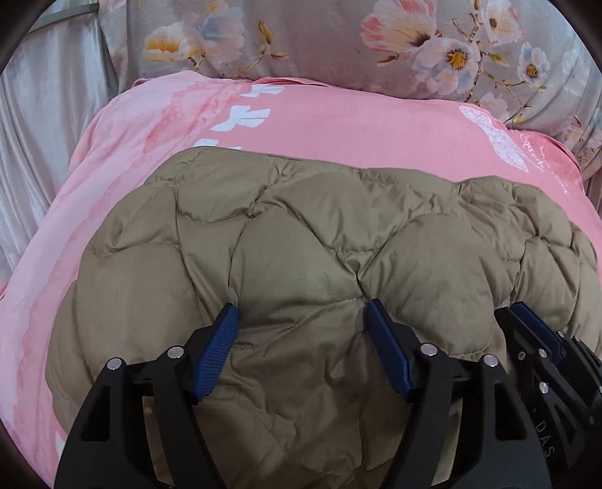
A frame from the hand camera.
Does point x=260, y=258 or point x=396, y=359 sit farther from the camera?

point x=260, y=258

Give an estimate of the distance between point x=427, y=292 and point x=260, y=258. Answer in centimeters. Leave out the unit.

8.6

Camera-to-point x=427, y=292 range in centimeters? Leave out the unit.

9.9

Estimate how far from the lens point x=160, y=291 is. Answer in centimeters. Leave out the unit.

10.2

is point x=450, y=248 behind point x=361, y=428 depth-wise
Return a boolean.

True

